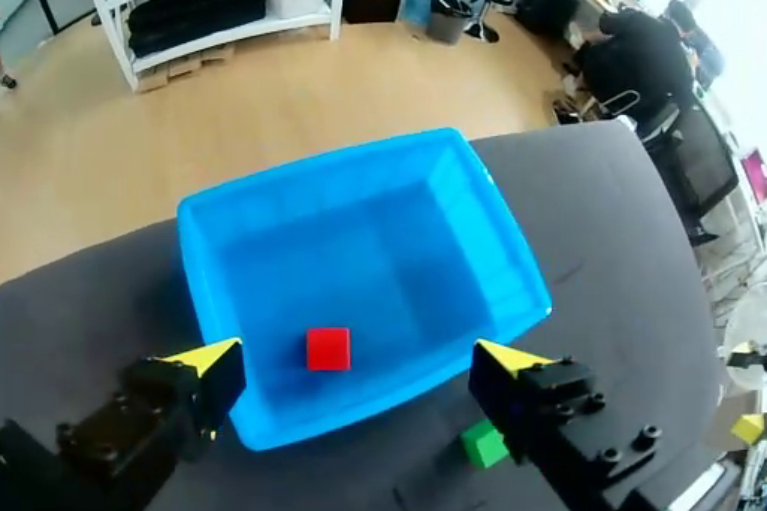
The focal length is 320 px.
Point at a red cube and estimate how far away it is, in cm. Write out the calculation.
Position in the image: (326, 348)
Edges: (305, 349), (350, 349)
Apparent span = 350 - 305 = 45 px
Actual span ≈ 3.0 cm
Distance from the camera = focal length * actual span / apparent span = 320 * 3.0 / 45 = 21.3 cm
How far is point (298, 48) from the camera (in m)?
1.405
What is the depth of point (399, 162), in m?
0.249
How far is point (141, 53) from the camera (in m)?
1.077
